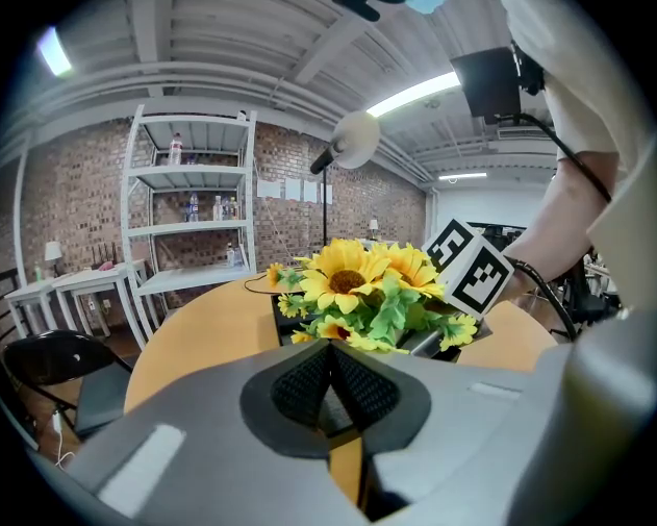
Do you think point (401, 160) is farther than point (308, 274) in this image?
Yes

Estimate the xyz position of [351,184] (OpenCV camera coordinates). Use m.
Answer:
(0.393, -1.345, 2.521)

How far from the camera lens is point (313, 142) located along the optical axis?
6.409 feet

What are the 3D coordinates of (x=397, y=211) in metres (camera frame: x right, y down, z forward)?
(1.669, -1.242, 3.541)

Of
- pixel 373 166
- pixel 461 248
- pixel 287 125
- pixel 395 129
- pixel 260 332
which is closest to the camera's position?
pixel 461 248

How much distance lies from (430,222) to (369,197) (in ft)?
10.202

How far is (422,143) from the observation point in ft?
8.557

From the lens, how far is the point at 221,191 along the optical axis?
1.385 m

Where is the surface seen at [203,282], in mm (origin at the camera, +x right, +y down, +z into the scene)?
(-909, 145, 967)

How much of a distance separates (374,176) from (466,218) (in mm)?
3298

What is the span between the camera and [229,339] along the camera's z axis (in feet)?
0.848

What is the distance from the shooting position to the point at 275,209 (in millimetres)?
1828

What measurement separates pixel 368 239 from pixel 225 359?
3.010 meters

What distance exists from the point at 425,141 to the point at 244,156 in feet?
11.346

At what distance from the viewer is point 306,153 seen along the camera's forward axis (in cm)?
192.5

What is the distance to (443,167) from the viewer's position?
3.564 m

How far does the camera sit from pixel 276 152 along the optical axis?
1681 mm

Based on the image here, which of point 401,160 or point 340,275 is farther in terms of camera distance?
point 401,160

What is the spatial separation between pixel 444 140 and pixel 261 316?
13.639 ft

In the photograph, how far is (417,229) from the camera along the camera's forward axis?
14.486 feet

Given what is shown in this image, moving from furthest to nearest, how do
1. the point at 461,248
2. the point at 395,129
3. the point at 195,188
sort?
1. the point at 395,129
2. the point at 195,188
3. the point at 461,248

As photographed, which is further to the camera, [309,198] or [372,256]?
[309,198]

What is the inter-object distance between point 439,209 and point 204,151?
5.703 metres
